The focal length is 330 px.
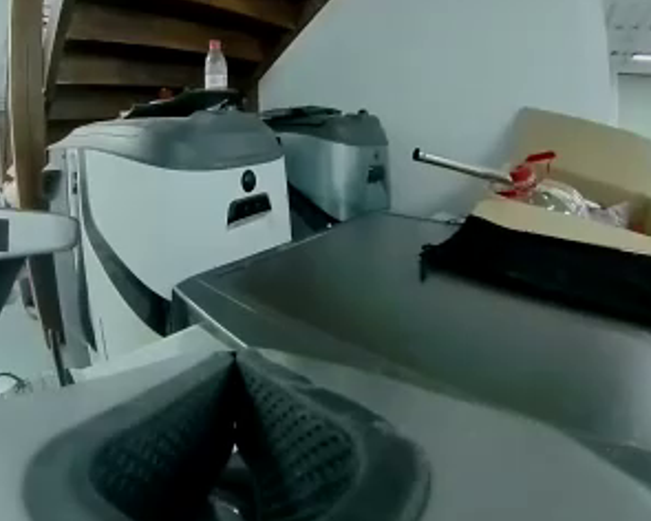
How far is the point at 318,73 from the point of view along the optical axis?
159.6cm

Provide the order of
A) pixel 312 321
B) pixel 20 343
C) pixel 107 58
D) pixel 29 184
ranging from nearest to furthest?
1. pixel 312 321
2. pixel 29 184
3. pixel 107 58
4. pixel 20 343

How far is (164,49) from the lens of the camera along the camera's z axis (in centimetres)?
125.3

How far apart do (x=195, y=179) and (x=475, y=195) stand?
128.6 centimetres

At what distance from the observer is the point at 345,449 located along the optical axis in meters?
0.076

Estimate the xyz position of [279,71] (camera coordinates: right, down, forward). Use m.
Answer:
(-0.232, -1.075, 1.699)

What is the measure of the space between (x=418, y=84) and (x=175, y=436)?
5.365 feet

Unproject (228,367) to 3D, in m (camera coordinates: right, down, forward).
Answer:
(-0.030, 0.035, 0.104)

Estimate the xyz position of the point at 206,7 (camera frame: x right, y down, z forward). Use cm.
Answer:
(-47.8, -109.2, 111.2)

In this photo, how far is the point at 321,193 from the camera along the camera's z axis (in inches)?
48.19

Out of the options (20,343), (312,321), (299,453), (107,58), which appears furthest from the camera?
(20,343)

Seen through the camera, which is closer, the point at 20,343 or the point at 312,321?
the point at 312,321

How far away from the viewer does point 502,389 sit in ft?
0.821

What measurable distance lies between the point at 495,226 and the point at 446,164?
1.173 feet

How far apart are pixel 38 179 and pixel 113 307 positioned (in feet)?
3.173

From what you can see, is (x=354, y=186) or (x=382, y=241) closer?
(x=382, y=241)

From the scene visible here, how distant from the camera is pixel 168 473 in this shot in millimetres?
80

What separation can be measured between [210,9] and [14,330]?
2.033 metres

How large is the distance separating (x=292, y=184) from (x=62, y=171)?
2.678ft

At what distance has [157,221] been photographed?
59.5 cm

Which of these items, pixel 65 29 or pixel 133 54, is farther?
pixel 133 54

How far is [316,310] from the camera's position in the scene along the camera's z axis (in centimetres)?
35.4

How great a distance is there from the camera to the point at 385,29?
135.0cm
